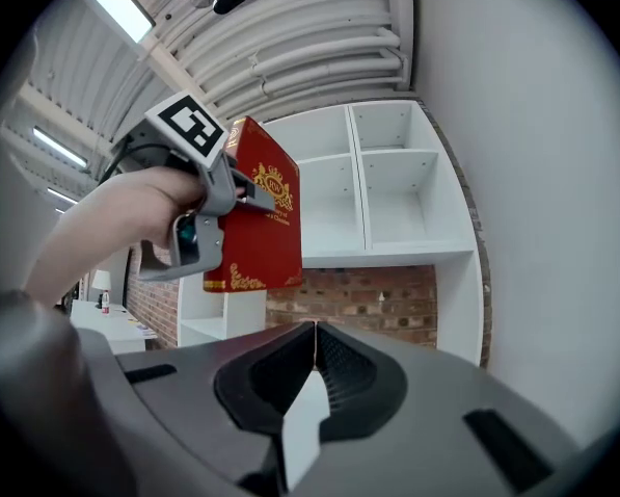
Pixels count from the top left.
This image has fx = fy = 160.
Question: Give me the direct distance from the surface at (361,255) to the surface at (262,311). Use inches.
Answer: 18.8 inches

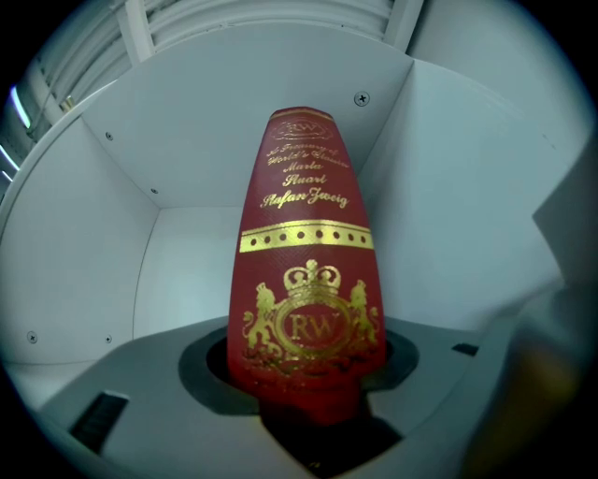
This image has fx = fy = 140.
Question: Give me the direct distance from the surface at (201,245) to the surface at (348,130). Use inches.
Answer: 10.2 inches

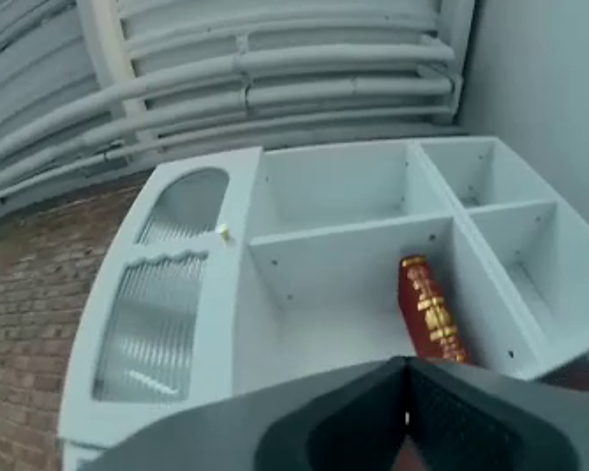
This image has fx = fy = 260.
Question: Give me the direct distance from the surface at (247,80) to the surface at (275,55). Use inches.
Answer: 6.9 inches

